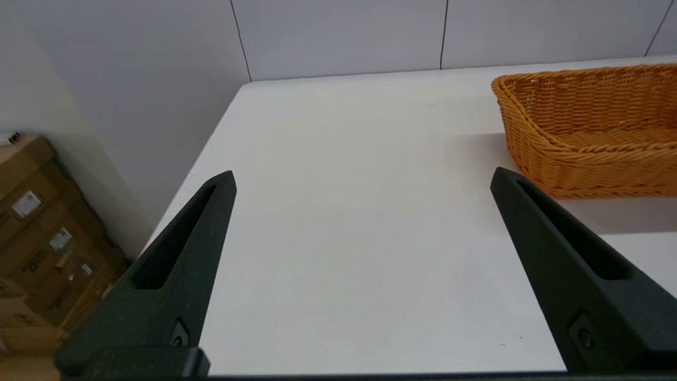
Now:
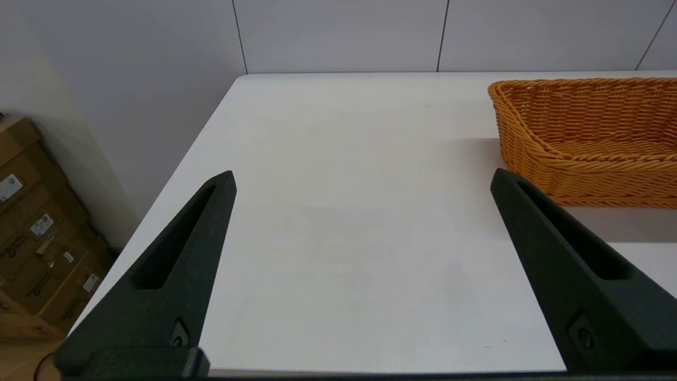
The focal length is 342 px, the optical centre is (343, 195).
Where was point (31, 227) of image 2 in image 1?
[50, 242]
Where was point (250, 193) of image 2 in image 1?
[253, 197]
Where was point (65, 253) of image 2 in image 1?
[83, 265]
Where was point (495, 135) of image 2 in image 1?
[501, 130]
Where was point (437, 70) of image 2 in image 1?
[440, 67]
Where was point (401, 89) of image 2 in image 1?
[404, 89]
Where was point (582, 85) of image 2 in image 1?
[588, 75]
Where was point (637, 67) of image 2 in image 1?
[645, 53]
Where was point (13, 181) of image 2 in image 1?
[31, 198]
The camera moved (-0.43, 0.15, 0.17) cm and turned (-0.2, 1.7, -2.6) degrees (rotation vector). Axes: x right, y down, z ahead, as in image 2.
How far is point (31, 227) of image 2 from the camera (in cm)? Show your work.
Same point in image 1: (50, 242)
Lens distortion: small
With the camera's turn undone = (50, 242) rotated by (0.2, -1.7, 2.6) degrees = (30, 228)
Parallax in x = 30 - 31 = -1 px, too small to triangulate
Estimated depth: about 82.5 cm
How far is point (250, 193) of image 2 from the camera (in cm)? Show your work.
Same point in image 1: (253, 197)
Lens distortion: small
With the camera's turn undone = (253, 197) rotated by (0.2, -1.7, 2.6) degrees = (242, 191)
Parallax in x = 242 - 250 = -8 px, too small to triangulate
Estimated depth: about 42.5 cm
